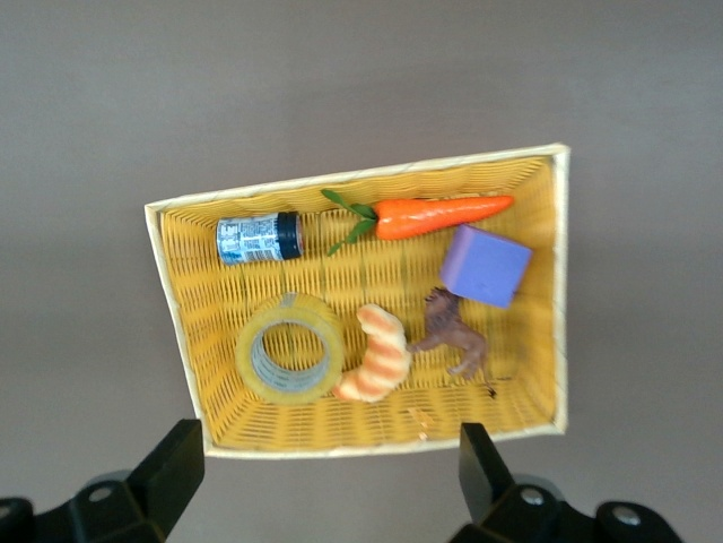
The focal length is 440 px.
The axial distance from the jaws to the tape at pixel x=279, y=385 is 29.4cm.
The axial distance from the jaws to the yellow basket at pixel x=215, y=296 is 32.1cm.
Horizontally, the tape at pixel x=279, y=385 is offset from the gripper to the left.
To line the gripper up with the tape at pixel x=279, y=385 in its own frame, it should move 7.7cm to the left and 9.4cm down.
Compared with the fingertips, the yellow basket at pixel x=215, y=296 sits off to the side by 15.1cm to the left.
